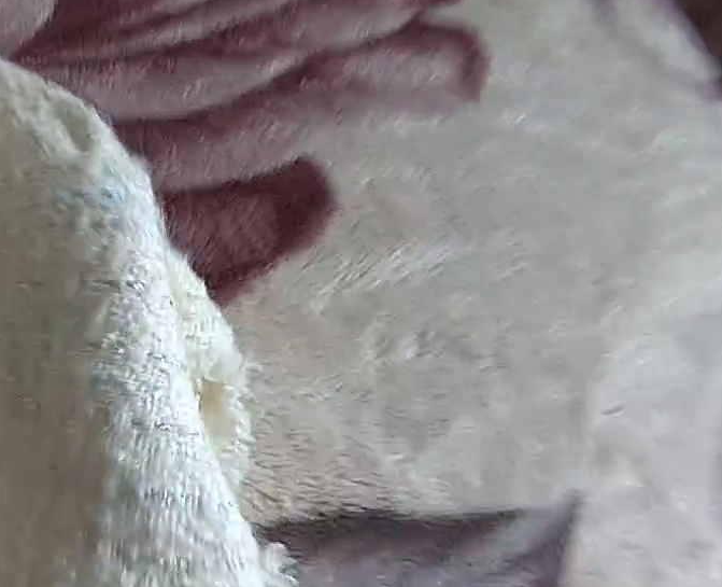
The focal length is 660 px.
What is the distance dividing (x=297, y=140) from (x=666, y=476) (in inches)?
10.78

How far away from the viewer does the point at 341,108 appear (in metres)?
0.39

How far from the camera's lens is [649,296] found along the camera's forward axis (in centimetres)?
38.0

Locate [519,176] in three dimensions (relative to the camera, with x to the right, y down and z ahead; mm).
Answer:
(97, -72, 392)

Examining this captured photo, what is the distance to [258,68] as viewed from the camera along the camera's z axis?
1.276 feet

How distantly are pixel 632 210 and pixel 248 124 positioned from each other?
0.796 ft

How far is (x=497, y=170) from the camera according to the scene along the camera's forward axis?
15.34 inches

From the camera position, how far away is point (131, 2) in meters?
0.40

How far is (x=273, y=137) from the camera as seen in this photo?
36.5 centimetres

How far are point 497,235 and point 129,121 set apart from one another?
0.21m

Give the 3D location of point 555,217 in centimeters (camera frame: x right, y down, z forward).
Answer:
(11.7, -4.8, 38.4)

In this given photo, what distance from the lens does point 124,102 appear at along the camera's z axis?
0.36 meters

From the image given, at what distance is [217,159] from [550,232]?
0.625 ft

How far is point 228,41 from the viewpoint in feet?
1.30

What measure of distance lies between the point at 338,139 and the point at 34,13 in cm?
22.5

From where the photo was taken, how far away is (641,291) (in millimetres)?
380

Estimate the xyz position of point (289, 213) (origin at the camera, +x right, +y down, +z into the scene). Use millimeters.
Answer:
(-36, -41, 343)
